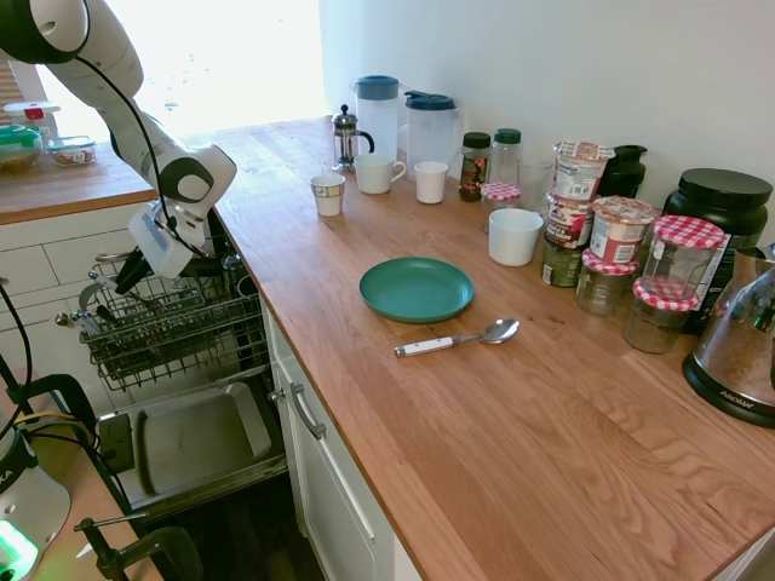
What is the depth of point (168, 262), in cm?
87.5
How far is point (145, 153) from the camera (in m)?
0.81
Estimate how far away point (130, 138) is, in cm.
81.9
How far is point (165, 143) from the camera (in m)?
0.82
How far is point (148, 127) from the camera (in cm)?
83.0
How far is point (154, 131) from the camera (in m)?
0.83
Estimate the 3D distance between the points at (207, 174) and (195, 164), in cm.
3.6
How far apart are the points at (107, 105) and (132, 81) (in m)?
0.05
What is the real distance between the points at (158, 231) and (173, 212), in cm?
6.8
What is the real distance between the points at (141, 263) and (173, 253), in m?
0.10
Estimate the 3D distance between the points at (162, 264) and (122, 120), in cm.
25.3
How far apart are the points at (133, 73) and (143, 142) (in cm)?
20.6
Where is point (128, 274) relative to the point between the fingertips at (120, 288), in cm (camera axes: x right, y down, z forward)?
2.7, -2.9, -1.8
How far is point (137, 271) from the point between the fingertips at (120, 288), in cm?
6.0
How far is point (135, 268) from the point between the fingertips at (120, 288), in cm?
6.2
